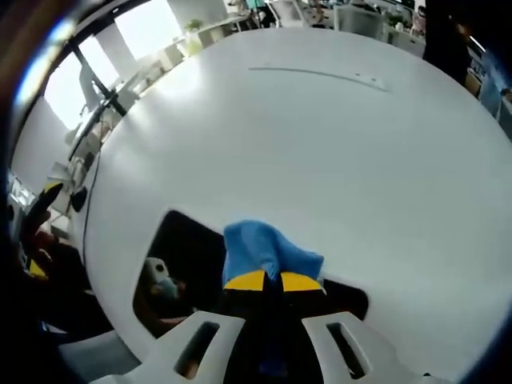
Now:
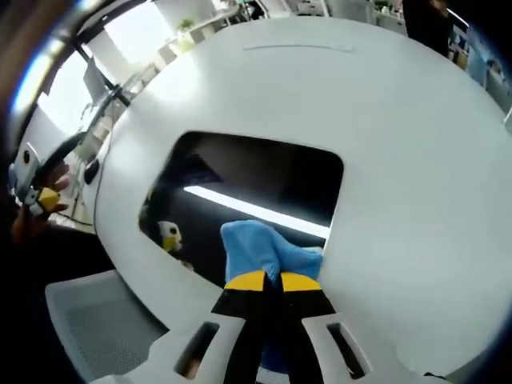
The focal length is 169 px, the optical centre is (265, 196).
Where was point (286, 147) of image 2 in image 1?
hidden
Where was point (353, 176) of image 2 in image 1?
[371, 313]
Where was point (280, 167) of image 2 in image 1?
hidden
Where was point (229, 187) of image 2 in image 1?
hidden
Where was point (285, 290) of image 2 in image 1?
on the gripper
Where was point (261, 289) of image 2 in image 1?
on the gripper
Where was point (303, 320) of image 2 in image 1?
on the gripper
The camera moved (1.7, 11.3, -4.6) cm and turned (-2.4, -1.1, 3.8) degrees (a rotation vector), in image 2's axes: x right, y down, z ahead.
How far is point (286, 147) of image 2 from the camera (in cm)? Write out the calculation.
Match in image 1: hidden, so can't triangulate
Estimated depth ~ 17.3 cm
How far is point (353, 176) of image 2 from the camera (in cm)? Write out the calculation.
Match in image 1: (371, 313)
Lens distortion: too large to triangulate
Estimated depth ~ 14.9 cm
